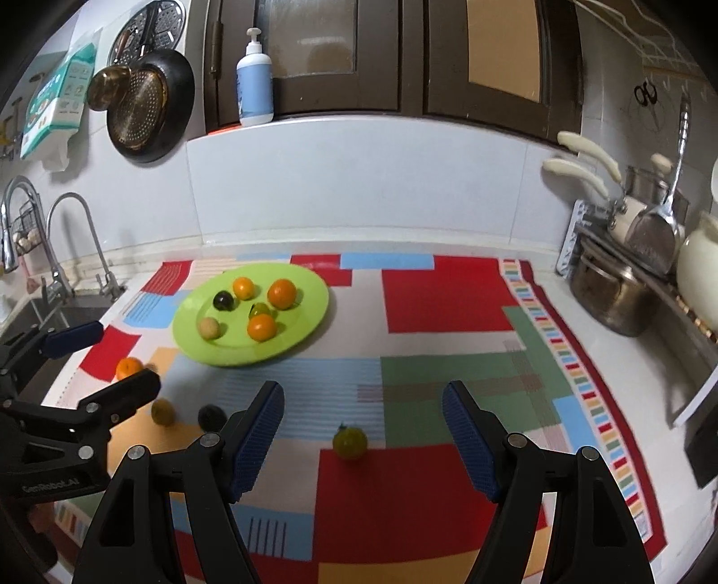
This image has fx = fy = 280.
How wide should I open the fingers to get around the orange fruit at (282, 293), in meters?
0.037m.
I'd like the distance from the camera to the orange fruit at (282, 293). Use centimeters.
33.3cm.
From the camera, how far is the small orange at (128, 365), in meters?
0.221m.
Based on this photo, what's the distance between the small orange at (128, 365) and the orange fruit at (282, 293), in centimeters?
21.4cm.
